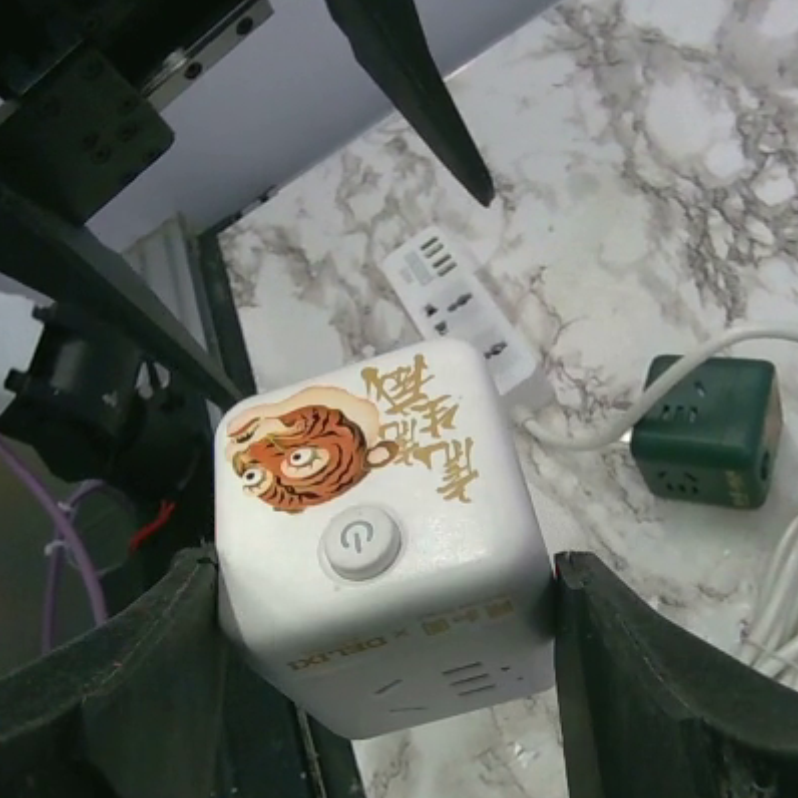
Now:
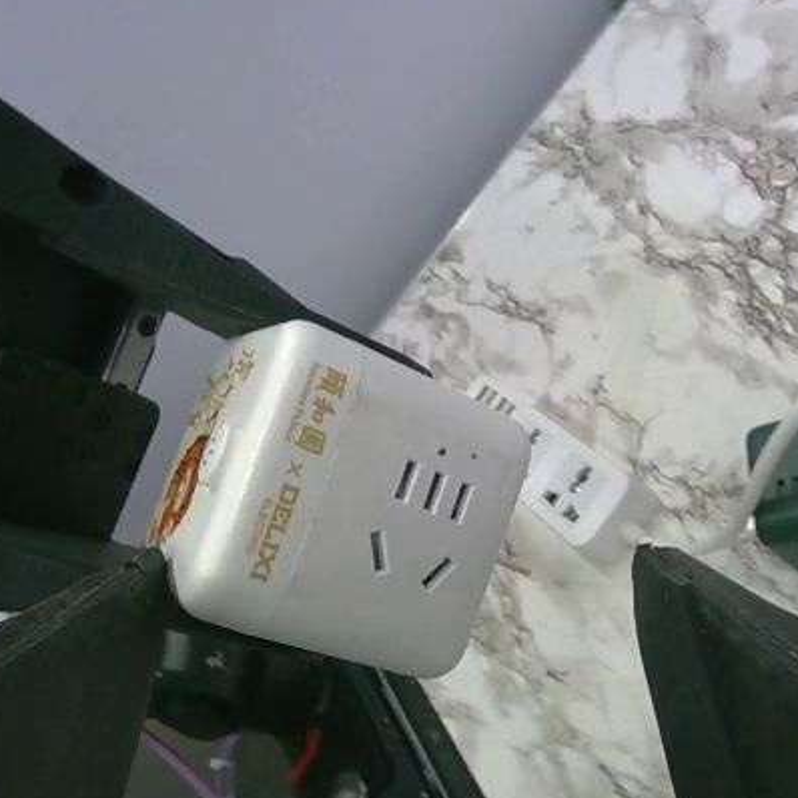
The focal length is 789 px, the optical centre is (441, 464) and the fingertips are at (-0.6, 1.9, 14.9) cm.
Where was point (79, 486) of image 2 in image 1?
[82, 176]
